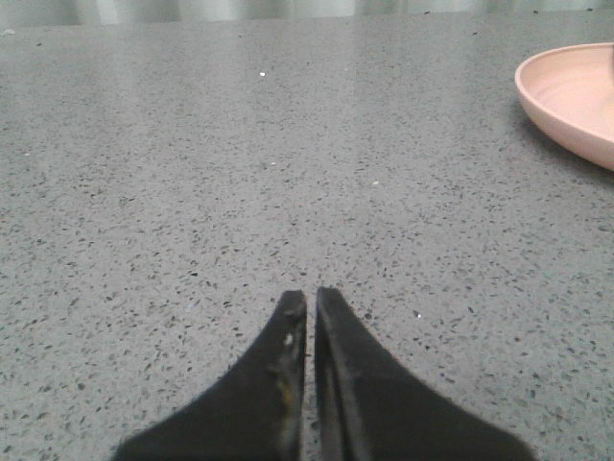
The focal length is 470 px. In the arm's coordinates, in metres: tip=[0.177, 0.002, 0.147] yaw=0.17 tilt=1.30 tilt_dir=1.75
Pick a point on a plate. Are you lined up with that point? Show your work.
Plate: pixel (563, 84)
Spot straight below the gripper: (303, 438)
Gap right in the image ≈ 0.187 m
Gap up in the image ≈ 0.260 m
Image right, in the arm's axes = (cos(yaw), sin(yaw)) = (cos(0.17), sin(0.17)) = (0.986, 0.169)
Image up, in the arm's axes = (-sin(yaw), cos(yaw)) = (-0.169, 0.986)
Move = gap right · image right + gap up · image up = 0.187 · (0.986, 0.169) + 0.260 · (-0.169, 0.986) = (0.140, 0.288) m
Target = tip + move = (0.177, 0.002) + (0.140, 0.288) = (0.317, 0.290) m
Length of the move = √(0.140² + 0.288²) = 0.320 m
Lined up (within 0.02 m)? 0.320 ≥ 0.02, so no
